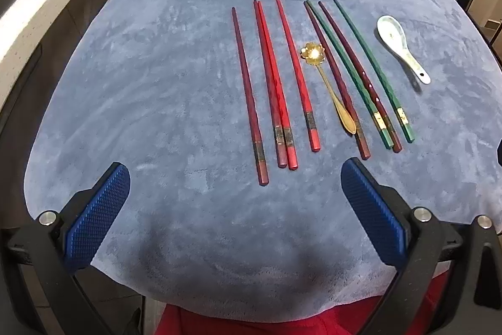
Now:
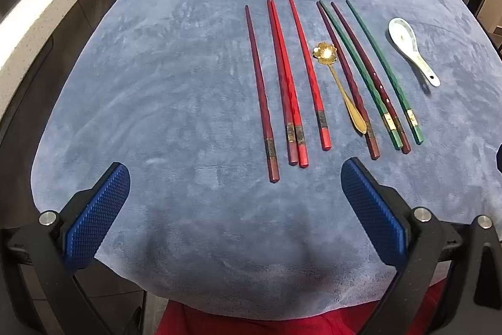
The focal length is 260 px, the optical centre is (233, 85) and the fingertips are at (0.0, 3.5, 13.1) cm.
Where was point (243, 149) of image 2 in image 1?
[232, 152]
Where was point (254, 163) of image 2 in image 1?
[243, 166]
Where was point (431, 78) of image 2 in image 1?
[422, 75]
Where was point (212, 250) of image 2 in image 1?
[204, 255]
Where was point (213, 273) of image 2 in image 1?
[206, 276]
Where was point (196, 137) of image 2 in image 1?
[184, 141]
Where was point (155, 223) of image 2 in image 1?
[147, 229]
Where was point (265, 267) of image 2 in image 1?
[258, 270]
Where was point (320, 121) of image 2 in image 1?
[309, 122]
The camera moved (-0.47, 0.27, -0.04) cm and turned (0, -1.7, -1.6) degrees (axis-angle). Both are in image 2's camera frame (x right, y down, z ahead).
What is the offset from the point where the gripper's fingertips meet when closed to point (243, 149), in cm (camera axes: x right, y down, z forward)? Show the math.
Same point in image 1: (232, 152)
Lens distortion: small
Corrected for the turn = (232, 152) rotated by (0, 1.7, 1.6) degrees = (238, 152)
Parallax in x = 238 - 243 = -5 px, too small to triangulate
Estimated depth: about 22.8 cm
Right of the camera = (x - centre x) * depth / focal length = (243 - 233) * 22.8 / 260 = 0.9 cm
Down from the camera = (y - centre y) * depth / focal length = (149 - 85) * 22.8 / 260 = 5.6 cm
From the fingertips = (right, down, depth) - fingertips = (0.9, 5.6, 22.8) - (0.0, 3.5, 13.1) = (0.9, 2.1, 9.7) cm
If I closed now, would that point be between the fingertips? no
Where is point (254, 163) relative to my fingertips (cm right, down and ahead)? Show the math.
Same point in image 1: (243, 166)
Lens distortion: small
Corrected for the turn = (243, 166) rotated by (0, 1.7, 1.6) degrees = (248, 166)
Parallax in x = 248 - 254 = -6 px, too small to triangulate
Estimated depth: about 21.9 cm
Right of the camera: about 1.9 cm
Down from the camera: about 6.8 cm
From the fingertips = (right, down, depth) - fingertips = (1.9, 6.8, 21.9) - (0.0, 3.5, 13.1) = (1.9, 3.3, 8.8) cm
If I closed now, would that point be between the fingertips? no
